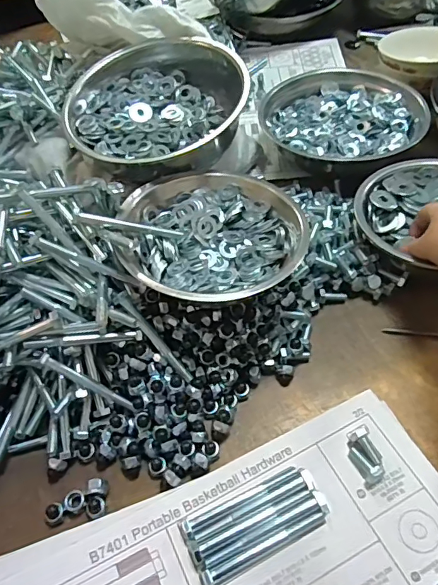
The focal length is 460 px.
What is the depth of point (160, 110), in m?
0.526
